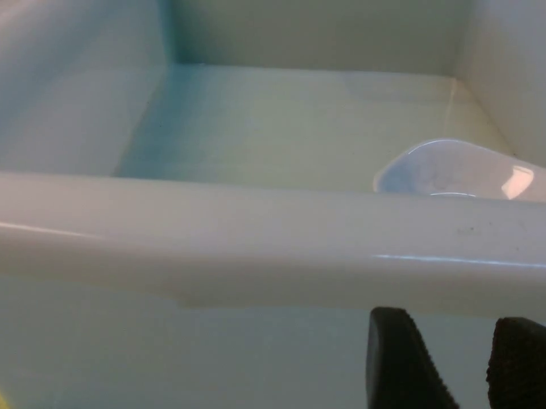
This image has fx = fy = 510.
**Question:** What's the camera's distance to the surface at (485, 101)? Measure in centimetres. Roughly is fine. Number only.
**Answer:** 49

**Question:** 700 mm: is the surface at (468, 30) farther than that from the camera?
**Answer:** no

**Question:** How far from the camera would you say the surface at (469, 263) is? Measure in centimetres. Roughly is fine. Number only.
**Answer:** 11

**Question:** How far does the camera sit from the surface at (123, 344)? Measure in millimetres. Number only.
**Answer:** 179

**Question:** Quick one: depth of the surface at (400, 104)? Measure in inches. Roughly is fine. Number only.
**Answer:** 20

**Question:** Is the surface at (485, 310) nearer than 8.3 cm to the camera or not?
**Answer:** no

